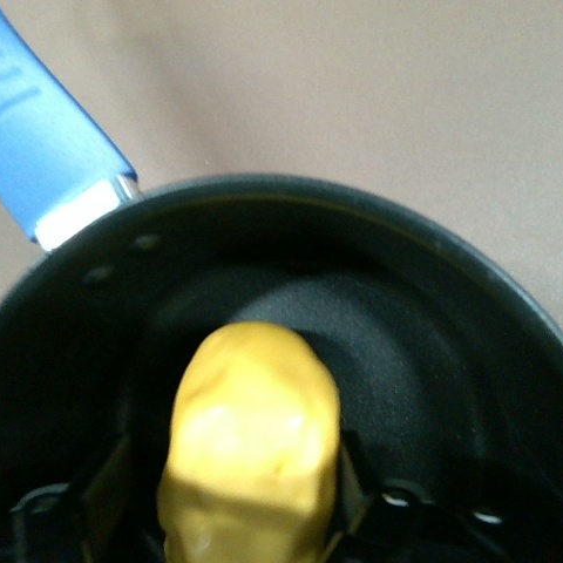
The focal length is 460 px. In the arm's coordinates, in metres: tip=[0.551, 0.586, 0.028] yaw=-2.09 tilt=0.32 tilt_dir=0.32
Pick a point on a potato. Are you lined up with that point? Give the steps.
Potato: at (251, 452)
Where the gripper would land: (233, 448)
Gap right in the image ~ 0.014 m
Gap up in the image ~ 0.007 m
Image right, in the arm's axes = (cos(yaw), sin(yaw)) = (cos(-2.09), sin(-2.09)) = (-0.496, -0.868)
Image up, in the arm's axes = (-sin(yaw), cos(yaw)) = (0.868, -0.496)
Move = gap right * image right + gap up * image up = 0.014 * (-0.496, -0.868) + 0.007 * (0.868, -0.496) = (-0.001, -0.016) m
Target = tip + move = (0.551, 0.586) + (-0.001, -0.016) = (0.550, 0.570) m
Distance to move = sqrt((-0.001)**2 + (-0.016)**2) = 0.016 m
Lined up (within 0.02 m)? 0.016 < 0.02, so yes
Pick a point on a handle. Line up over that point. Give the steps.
Handle: at (8, 116)
Where the gripper would land: (233, 448)
Gap right in the image ~ -0.042 m
Gap up in the image ~ 0.099 m
Image right, in the arm's axes = (cos(yaw), sin(yaw)) = (cos(-2.09), sin(-2.09)) = (-0.496, -0.868)
Image up, in the arm's axes = (-sin(yaw), cos(yaw)) = (0.868, -0.496)
Move = gap right * image right + gap up * image up = -0.042 * (-0.496, -0.868) + 0.099 * (0.868, -0.496) = (0.107, -0.013) m
Target = tip + move = (0.551, 0.586) + (0.107, -0.013) = (0.658, 0.573) m
Distance to move = sqrt(0.107**2 + (-0.013)**2) = 0.108 m
Lined up already (within 0.02 m)? 0.108 >= 0.02, so no
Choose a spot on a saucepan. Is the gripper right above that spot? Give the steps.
Saucepan: at (448, 387)
Where the gripper would land: (233, 448)
Gap right in the image ~ 0.077 m
Gap up in the image ~ 0.020 m
Image right, in the arm's axes = (cos(yaw), sin(yaw)) = (cos(-2.09), sin(-2.09)) = (-0.496, -0.868)
Image up, in the arm's axes = (-sin(yaw), cos(yaw)) = (0.868, -0.496)
Move = gap right * image right + gap up * image up = 0.077 * (-0.496, -0.868) + 0.020 * (0.868, -0.496) = (-0.021, -0.077) m
Target = tip + move = (0.551, 0.586) + (-0.021, -0.077) = (0.530, 0.509) m
Distance to move = sqrt((-0.021)**2 + (-0.077)**2) = 0.080 m
Lined up (within 0.02 m)? 0.080 >= 0.02, so no
